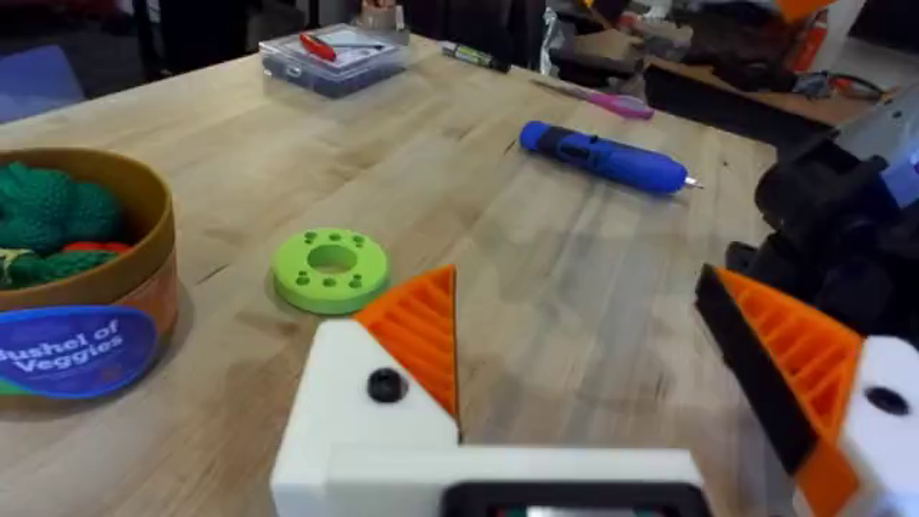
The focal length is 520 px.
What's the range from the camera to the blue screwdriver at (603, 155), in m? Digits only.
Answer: 0.627
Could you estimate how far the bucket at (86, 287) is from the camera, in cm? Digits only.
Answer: 24.6
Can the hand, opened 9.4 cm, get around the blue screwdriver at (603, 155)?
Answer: yes
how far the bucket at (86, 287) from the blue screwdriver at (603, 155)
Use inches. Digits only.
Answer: 21.1
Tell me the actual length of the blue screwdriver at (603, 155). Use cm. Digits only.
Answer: 21.0
